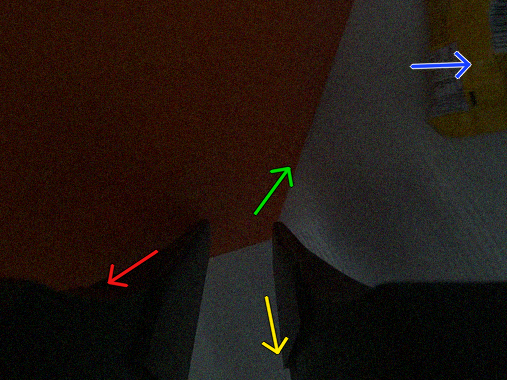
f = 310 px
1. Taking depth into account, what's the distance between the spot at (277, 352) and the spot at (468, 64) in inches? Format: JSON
{"result_in": 9.3}
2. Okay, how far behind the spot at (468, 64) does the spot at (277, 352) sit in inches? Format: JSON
{"result_in": 3.4}
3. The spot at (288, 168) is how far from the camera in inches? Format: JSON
{"result_in": 9.0}
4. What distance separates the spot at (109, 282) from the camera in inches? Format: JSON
{"result_in": 3.0}
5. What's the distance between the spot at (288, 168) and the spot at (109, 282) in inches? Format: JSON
{"result_in": 6.7}
